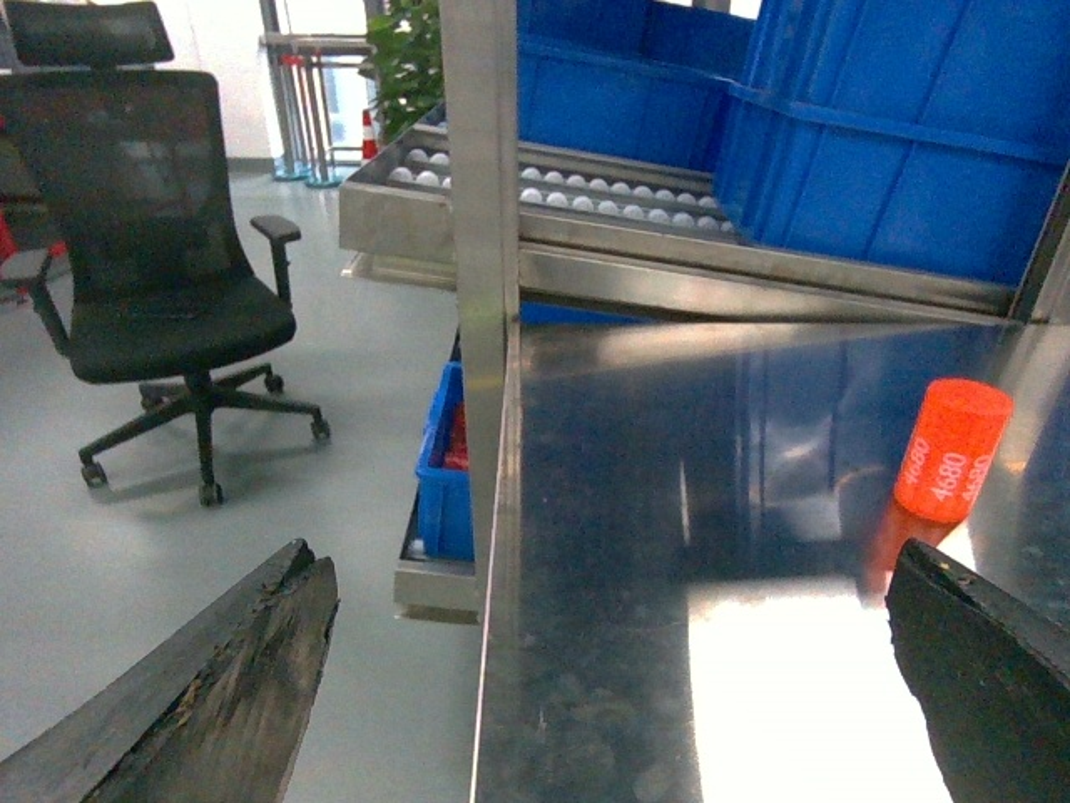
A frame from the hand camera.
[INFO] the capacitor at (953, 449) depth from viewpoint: 16.2 inches.
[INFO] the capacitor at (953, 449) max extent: 3.7 inches.
